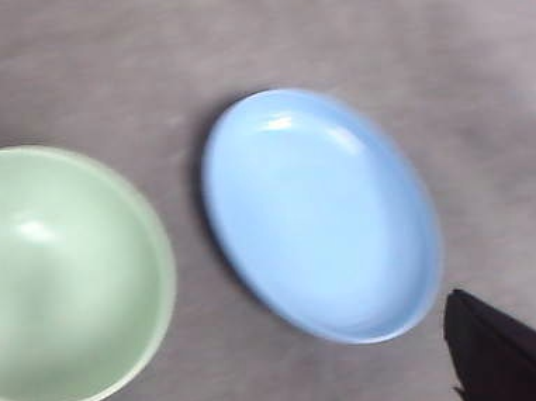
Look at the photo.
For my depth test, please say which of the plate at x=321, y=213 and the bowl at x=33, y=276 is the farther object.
the plate
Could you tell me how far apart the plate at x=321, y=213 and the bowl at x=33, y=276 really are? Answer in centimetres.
22.4 centimetres
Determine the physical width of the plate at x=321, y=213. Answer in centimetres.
20.0 centimetres
